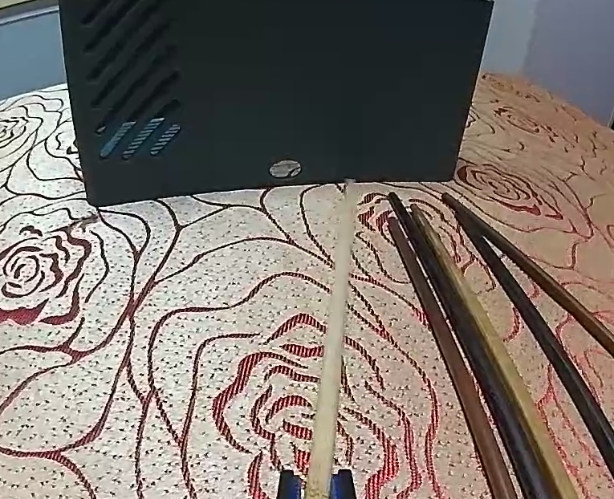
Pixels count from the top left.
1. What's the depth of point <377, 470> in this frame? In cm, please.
approximately 12.9 cm
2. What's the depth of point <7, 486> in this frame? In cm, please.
approximately 11.3 cm
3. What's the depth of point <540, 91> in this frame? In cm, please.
approximately 56.4 cm
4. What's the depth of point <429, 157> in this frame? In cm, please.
approximately 27.9 cm
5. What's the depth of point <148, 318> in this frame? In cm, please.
approximately 17.5 cm
